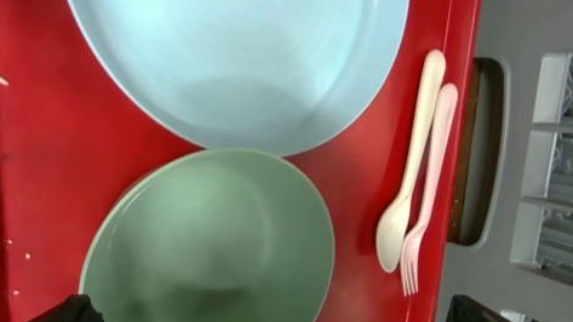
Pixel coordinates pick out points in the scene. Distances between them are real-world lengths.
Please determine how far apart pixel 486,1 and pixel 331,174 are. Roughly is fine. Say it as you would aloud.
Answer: eighteen centimetres
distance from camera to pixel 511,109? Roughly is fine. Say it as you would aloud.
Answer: twenty-nine centimetres
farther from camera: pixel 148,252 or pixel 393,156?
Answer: pixel 393,156
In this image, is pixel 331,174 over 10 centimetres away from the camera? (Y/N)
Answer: Y
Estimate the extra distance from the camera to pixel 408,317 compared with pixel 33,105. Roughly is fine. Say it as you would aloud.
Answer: sixteen centimetres
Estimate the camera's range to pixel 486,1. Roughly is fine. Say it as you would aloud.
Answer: twenty-nine centimetres
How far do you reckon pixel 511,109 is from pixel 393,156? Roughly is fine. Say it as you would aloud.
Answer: nine centimetres
